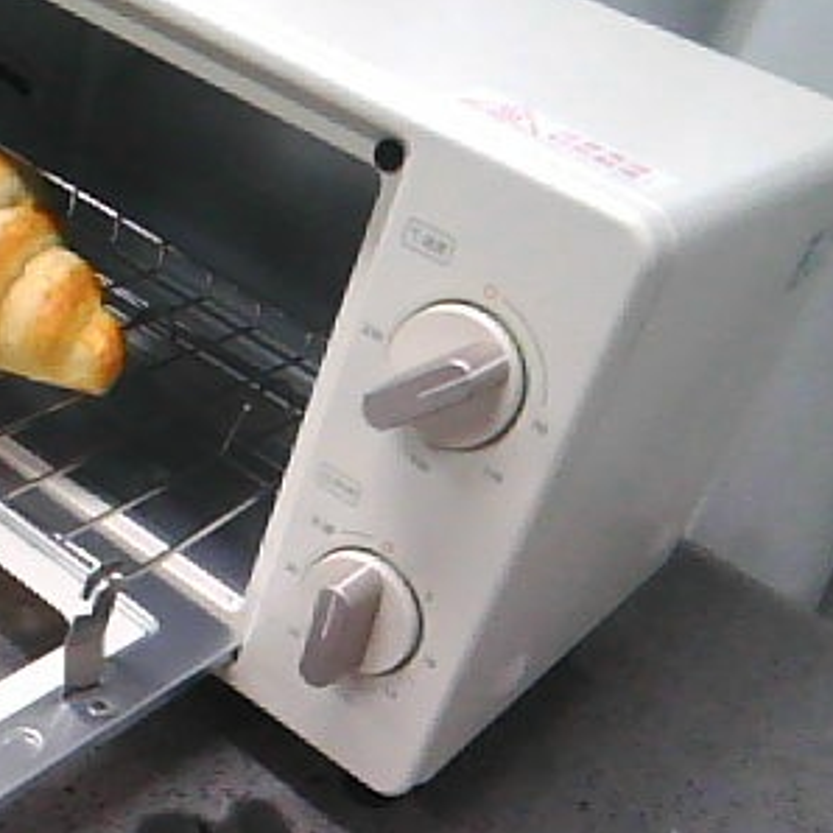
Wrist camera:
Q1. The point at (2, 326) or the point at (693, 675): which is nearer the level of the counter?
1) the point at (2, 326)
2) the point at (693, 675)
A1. 2

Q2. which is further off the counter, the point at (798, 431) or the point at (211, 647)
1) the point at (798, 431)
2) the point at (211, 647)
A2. 1

